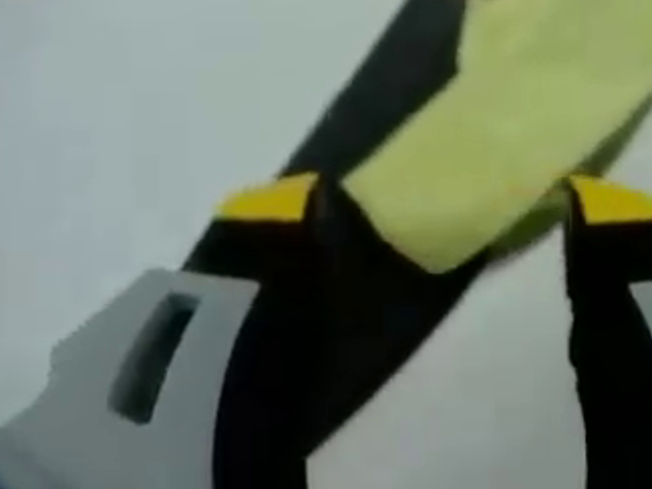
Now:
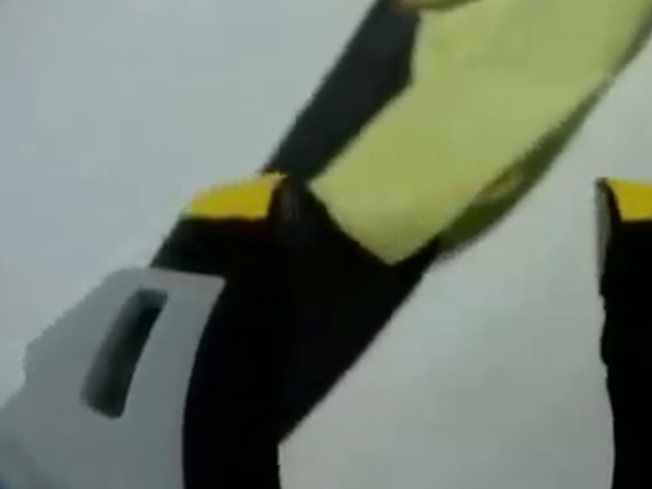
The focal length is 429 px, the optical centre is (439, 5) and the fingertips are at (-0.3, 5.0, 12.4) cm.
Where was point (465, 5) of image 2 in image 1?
out of view
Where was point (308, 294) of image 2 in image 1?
[339, 303]
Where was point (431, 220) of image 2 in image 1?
[481, 227]
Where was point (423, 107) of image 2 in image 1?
[470, 100]
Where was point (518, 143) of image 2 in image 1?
[578, 145]
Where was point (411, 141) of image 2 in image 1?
[460, 137]
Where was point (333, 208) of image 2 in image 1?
[369, 208]
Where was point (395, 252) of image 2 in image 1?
[441, 261]
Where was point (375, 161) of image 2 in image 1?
[418, 159]
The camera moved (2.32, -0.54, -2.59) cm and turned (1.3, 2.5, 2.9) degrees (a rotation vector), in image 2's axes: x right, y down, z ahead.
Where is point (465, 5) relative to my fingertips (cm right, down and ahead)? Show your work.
In image 1: out of view, so can't triangulate
Estimated depth ~ 38.0 cm
Right of the camera = (x - centre x) * depth / focal length = (465 - 439) * 38.0 / 429 = 2.3 cm
Down from the camera = (y - centre y) * depth / focal length = (5 - 5) * 38.0 / 429 = 0.0 cm
Offset = (right, down, depth) - fingertips = (2.3, 0.0, 38.0) - (-0.3, 5.0, 12.4) = (2.6, -5.0, 25.6) cm
Between the fingers? no
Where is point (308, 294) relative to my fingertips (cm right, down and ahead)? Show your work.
In image 1: (339, 303)
Lens distortion: large, but it mostly cancels out here
Corrected for the turn = (339, 303) rotated by (-1.3, -2.5, -2.9) degrees = (333, 326)
Disparity in y = 326 - 294 = 32 px
Pixels from centre = 326 - 5 = 321 px
Depth = (focal length * move down - pixels from centre * move ahead) / disparity = (429 * (-0.54) - 321 * (-2.59)) / 32 = (-231.66 - (-831.39)) / 32 = 599.73 / 32 = 18.7 cm
Right of the camera ~ -7.2 cm
Down from the camera ~ 15.8 cm
Offset = (right, down, depth) - fingertips = (-7.2, 15.8, 18.7) - (-0.3, 5.0, 12.4) = (-6.9, 10.8, 6.3) cm
Between the fingers? no
